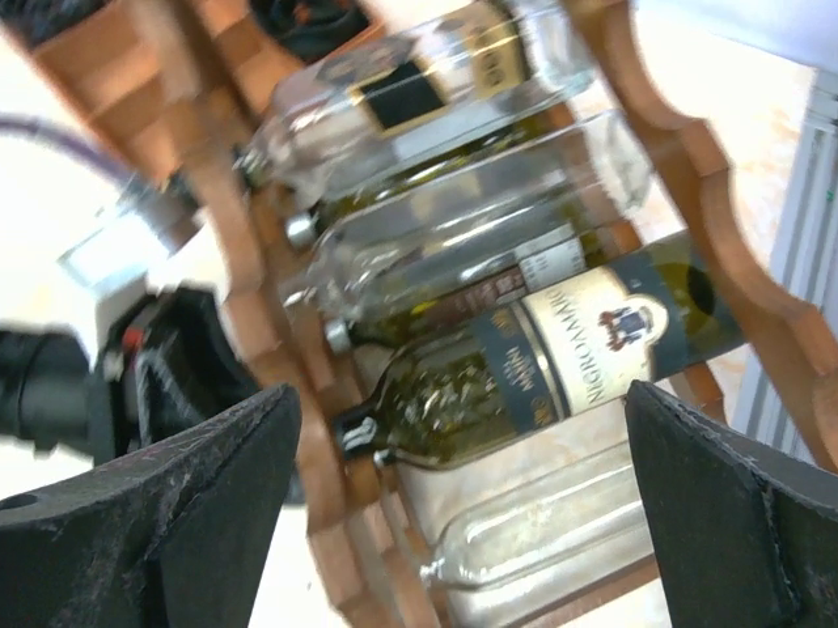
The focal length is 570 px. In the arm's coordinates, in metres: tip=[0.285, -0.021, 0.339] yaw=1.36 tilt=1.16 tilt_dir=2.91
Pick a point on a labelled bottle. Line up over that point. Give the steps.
Labelled bottle: at (503, 376)
Where the gripper would land: (452, 440)
Offset right in the image ≈ 0.025 m
Offset up in the image ≈ 0.031 m
Image right, in the arm's axes = (cos(yaw), sin(yaw)) = (cos(1.36), sin(1.36)) = (0.209, 0.978)
Image up, in the arm's axes = (-sin(yaw), cos(yaw)) = (-0.978, 0.209)
Move = offset right × image right + offset up × image up = 0.025 × (0.209, 0.978) + 0.031 × (-0.978, 0.209) = (-0.025, 0.031) m
New position = tip + move = (0.285, -0.021) + (-0.025, 0.031) = (0.260, 0.010) m
Distance to move = √((-0.025)² + 0.031²) = 0.040 m
Lined up before moving (within 0.02 m)? 0.040 ≥ 0.02, so no
